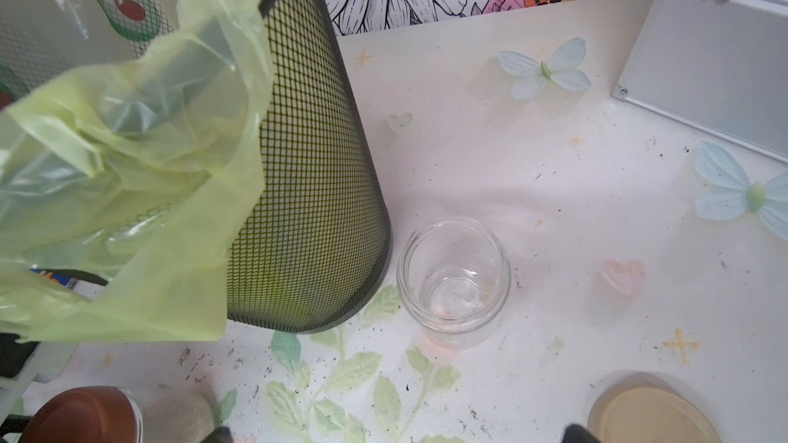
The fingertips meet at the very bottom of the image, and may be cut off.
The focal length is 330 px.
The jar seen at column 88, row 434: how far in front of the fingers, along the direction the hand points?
0.096 metres in the pointing direction.
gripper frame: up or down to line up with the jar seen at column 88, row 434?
Move the gripper down.
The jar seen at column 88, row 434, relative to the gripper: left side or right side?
Left, as far as I can tell.
